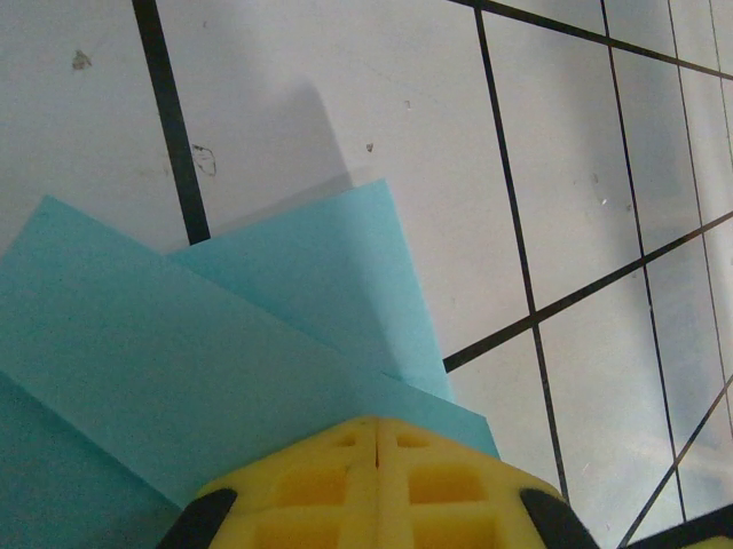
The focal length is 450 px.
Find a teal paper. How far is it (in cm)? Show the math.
Pixel: (187, 382)
Edge pixels: (175, 502), (270, 316)
Size in pixels = sqrt((270 - 175)^2 + (502 - 316)^2) = 209 px
Physical size ≈ 3.3 cm
Depth = focal length * physical size / size in pixels = 450 * 3.3 / 209 = 7.1 cm
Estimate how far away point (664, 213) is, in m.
0.23
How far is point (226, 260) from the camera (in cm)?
8.1
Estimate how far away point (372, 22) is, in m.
0.11
